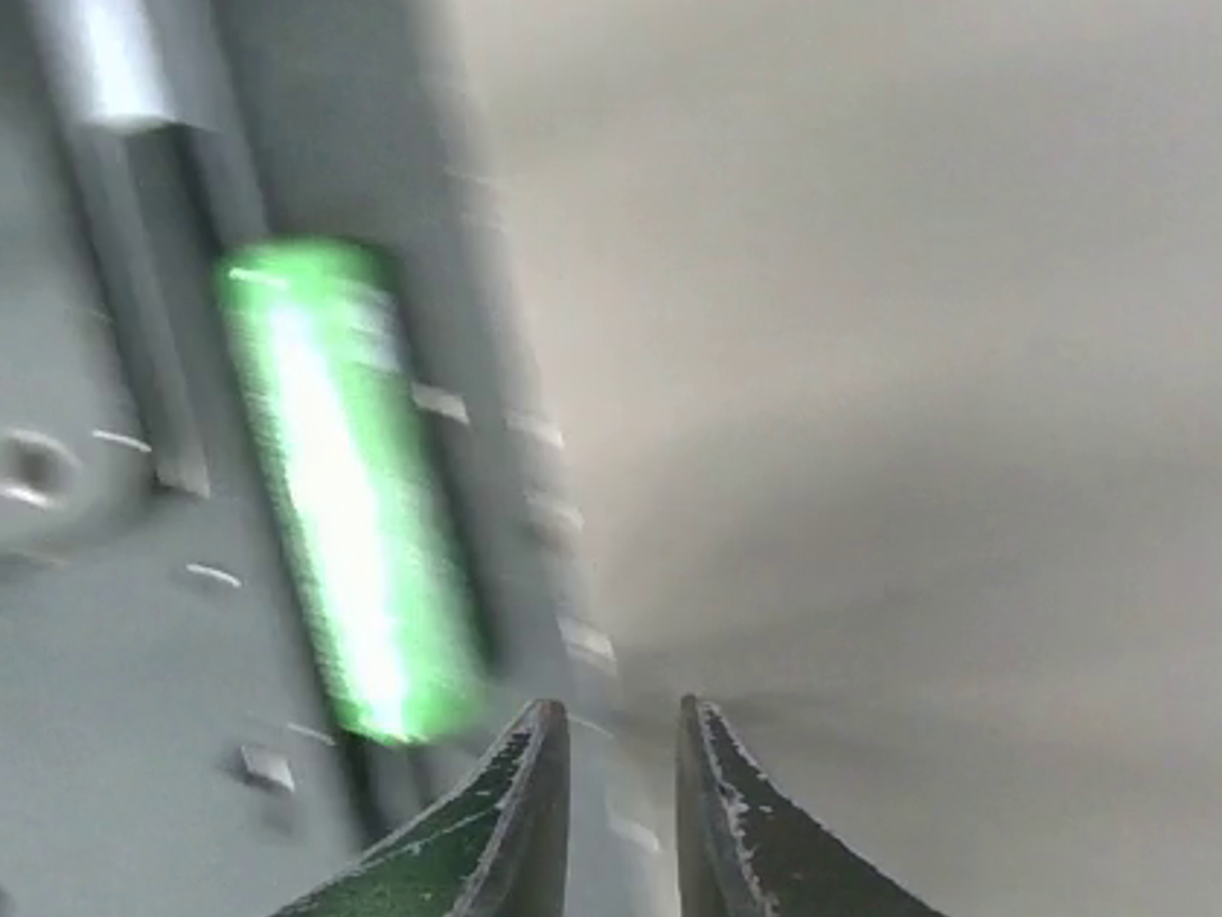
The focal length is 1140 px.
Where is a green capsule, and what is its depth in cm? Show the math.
Position in the image: (338, 426)
Opposite edges: (289, 242), (421, 740)
Size in pixels = √((421 − 289)² + (740 − 242)²) = 515 px
Physical size ≈ 6.9 cm
Distance = focal length × physical size ÷ size in pixels = 1140 × 6.9 ÷ 515 = 15.3 cm
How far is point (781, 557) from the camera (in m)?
0.147
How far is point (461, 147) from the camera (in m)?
0.156
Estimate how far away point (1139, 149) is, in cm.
13.1
